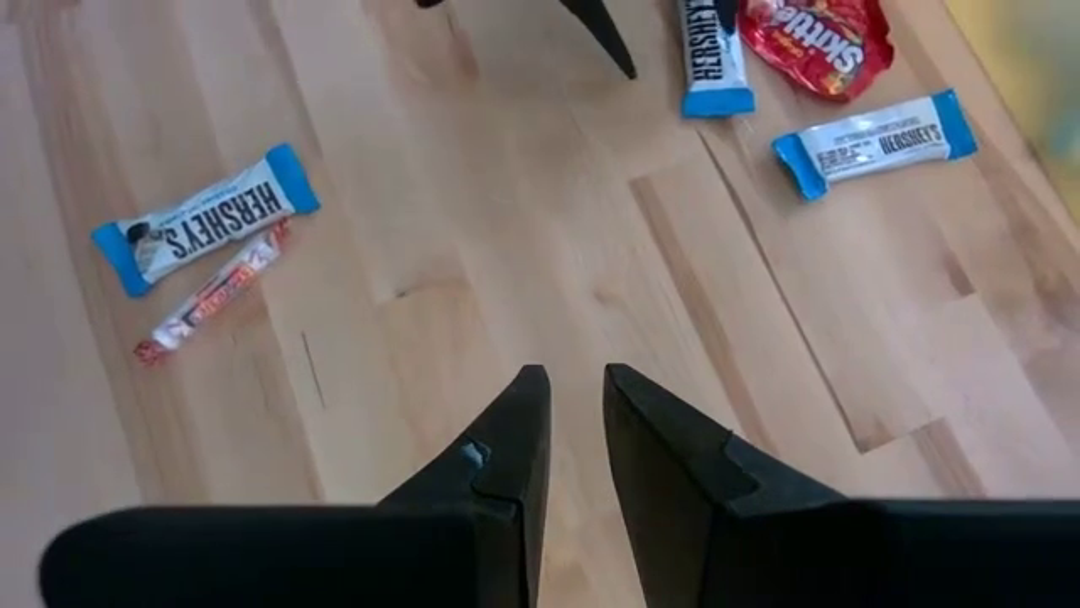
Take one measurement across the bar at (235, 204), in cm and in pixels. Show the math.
Real size ≈ 9.4 cm
Opposite edges: (111, 266), (304, 170)
Apparent size = √((304 - 111)² + (266 - 170)²) = 216 px
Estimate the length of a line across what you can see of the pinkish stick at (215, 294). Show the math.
Real size ≈ 8.6 cm
Opposite edges: (143, 362), (290, 224)
Apparent size = √((290 - 143)² + (362 - 224)²) = 202 px
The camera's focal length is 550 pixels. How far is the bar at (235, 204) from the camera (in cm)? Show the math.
Depth = focal length · real size / apparent size = 550 · 9.4 / 216 = 23.9 cm
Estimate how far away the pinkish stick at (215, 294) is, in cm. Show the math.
Depth = focal length · real size / apparent size = 550 · 8.6 / 202 = 23.4 cm
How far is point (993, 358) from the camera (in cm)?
24.8
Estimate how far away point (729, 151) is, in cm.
26.8
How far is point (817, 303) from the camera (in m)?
0.253
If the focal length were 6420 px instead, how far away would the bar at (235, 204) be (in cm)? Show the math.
Depth = focal length · real size / apparent size = 6420 · 9.4 / 216 = 279.4 cm
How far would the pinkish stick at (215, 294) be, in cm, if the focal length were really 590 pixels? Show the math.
Depth = focal length · real size / apparent size = 590 · 8.6 / 202 = 25.1 cm
